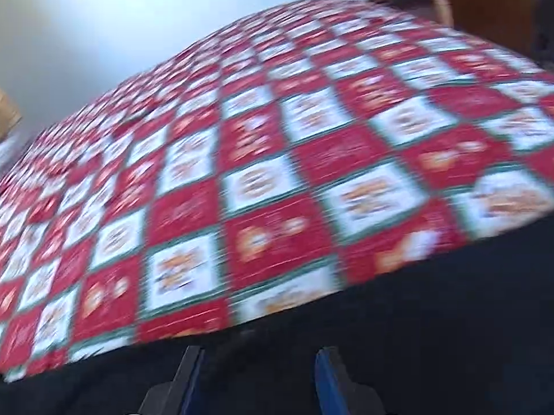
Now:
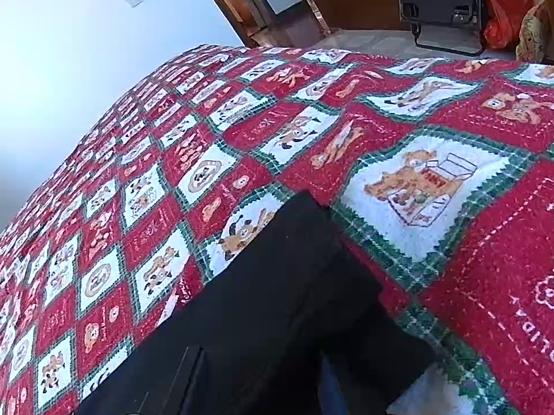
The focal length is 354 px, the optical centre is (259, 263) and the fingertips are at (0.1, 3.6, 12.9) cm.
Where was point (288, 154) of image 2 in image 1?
[526, 143]
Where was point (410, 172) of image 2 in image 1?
out of view
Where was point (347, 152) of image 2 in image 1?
out of view
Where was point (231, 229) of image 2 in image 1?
[481, 188]
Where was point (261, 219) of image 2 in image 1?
[524, 193]
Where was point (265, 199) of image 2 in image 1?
[516, 175]
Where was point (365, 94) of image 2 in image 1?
out of view
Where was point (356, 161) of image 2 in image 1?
out of view
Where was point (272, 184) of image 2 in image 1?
[521, 164]
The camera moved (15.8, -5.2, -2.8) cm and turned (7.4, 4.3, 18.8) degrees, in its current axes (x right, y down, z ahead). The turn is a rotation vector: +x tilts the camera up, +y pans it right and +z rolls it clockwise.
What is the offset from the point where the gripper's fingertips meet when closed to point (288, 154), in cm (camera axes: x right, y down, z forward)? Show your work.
Same point in image 1: (526, 143)
Lens distortion: too large to triangulate
Depth ≈ 30.5 cm
Right of the camera ≈ 2.6 cm
Down from the camera ≈ -9.7 cm
Offset = (right, down, depth) − fingertips = (2.6, -9.7, 30.5) − (0.1, 3.6, 12.9) = (2.5, -13.3, 17.6) cm
Would the fingertips close on that exact spot? no
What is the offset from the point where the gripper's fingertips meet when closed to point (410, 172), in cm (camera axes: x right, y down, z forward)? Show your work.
Same point in image 1: out of view, so can't triangulate
Depth ≈ 17.4 cm
Right of the camera ≈ 8.2 cm
Down from the camera ≈ -4.9 cm
Offset = (right, down, depth) − fingertips = (8.2, -4.9, 17.4) − (0.1, 3.6, 12.9) = (8.1, -8.5, 4.5) cm
Would the fingertips close on that exact spot? no
